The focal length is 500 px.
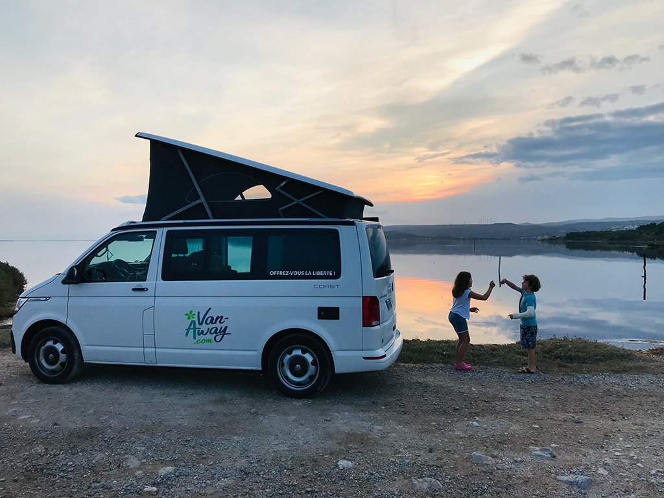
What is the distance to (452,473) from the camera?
418 centimetres

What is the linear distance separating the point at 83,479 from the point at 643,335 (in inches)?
630

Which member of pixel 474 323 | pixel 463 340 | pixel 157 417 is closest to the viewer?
pixel 157 417

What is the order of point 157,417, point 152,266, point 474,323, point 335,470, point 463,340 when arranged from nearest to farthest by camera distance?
point 335,470, point 157,417, point 152,266, point 463,340, point 474,323

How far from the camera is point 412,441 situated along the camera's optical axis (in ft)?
16.0

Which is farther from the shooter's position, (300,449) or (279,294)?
(279,294)

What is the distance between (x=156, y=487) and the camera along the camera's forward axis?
13.0ft

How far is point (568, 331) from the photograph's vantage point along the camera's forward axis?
15.8m

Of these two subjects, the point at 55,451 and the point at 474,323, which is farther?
the point at 474,323

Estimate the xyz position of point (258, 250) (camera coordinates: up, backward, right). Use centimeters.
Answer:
(-2, -622, -92)

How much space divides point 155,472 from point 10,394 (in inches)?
136

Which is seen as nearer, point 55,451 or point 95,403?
point 55,451

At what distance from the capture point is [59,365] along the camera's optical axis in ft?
22.3

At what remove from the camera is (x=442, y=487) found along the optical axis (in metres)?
3.95

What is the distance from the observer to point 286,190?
6473mm

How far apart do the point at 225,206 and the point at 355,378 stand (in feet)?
10.0

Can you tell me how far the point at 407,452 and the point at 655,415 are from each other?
3.24 metres

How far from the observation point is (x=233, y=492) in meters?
3.86

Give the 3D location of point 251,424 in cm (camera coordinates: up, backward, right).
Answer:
(-187, -531, -85)

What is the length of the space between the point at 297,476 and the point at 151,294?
10.9 feet

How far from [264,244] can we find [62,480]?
10.5 feet

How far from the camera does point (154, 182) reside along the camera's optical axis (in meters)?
6.92

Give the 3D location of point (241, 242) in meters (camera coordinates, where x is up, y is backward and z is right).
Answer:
(0.09, -6.30, -1.14)
